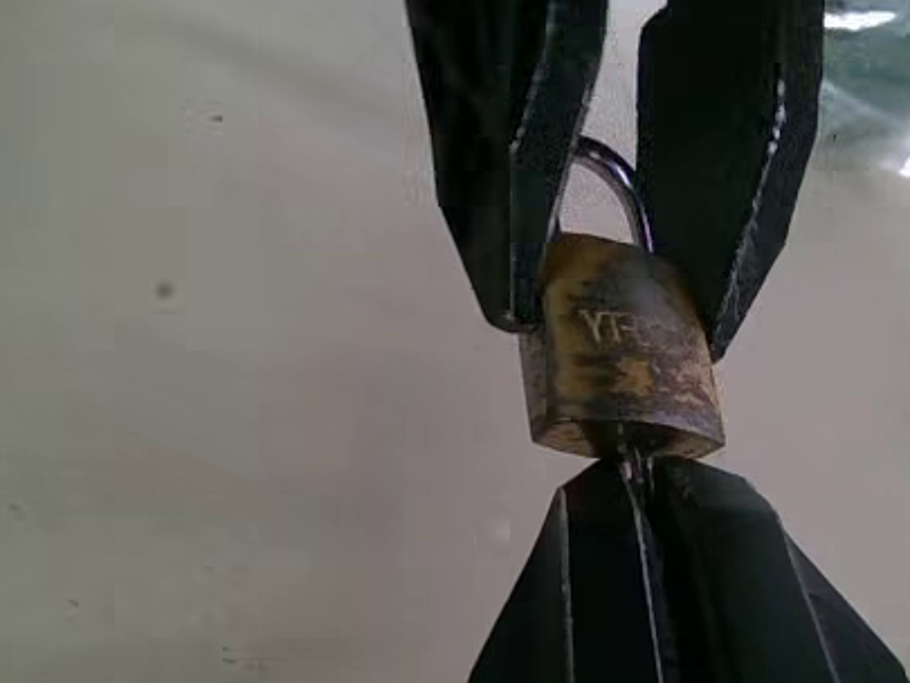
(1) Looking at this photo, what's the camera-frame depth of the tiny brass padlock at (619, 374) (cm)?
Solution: About 9.0 cm.
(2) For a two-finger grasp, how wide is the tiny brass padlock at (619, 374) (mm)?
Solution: About 20 mm.
